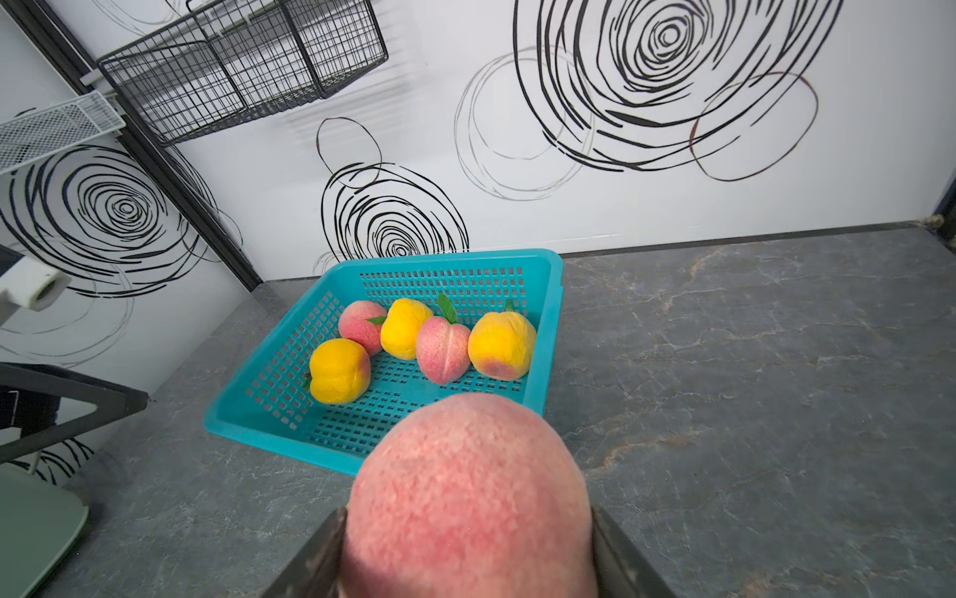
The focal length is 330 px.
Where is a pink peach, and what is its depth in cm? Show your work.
Location: (443, 360)
Endpoints: (416, 350), (467, 350)
Apparent size = 467 - 416 = 51 px
Actual size ~ 5.8 cm
Distance = focal length * actual size / apparent size = 330 * 5.8 / 51 = 37.5 cm
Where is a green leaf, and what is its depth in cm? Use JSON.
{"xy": [446, 306], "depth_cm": 40.8}
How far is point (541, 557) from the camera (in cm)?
6.9
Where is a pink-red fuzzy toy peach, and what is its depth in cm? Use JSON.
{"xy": [469, 512], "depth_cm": 7.2}
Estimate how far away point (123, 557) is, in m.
0.384
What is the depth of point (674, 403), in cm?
32.7
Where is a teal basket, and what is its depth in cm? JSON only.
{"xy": [267, 414], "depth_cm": 39.8}
